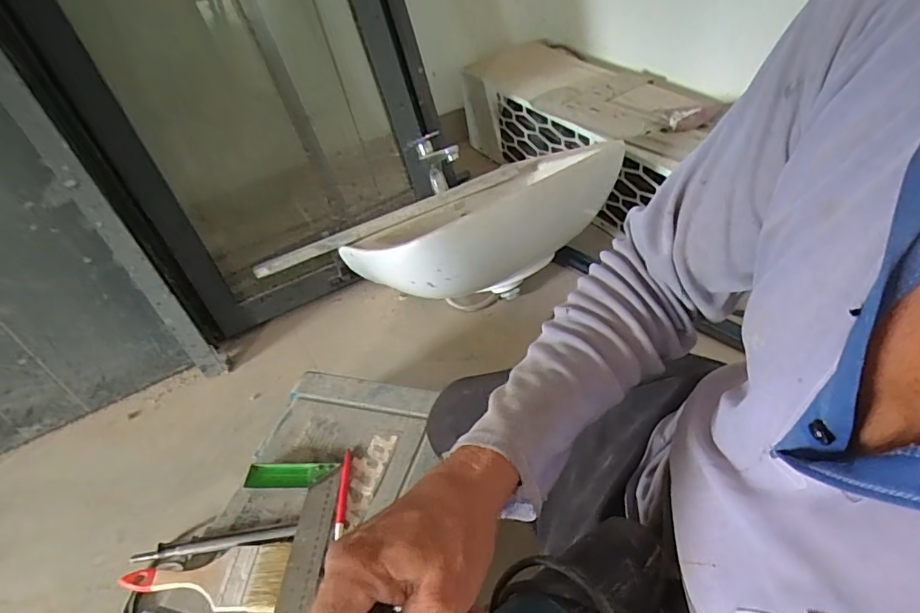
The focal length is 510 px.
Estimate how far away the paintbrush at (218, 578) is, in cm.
59.8
